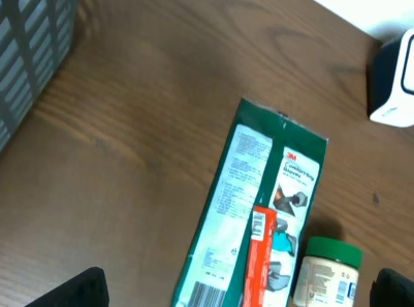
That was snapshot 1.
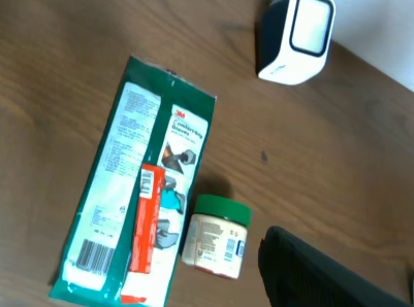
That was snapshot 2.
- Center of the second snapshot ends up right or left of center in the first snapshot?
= right
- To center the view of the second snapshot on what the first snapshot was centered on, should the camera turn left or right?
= left
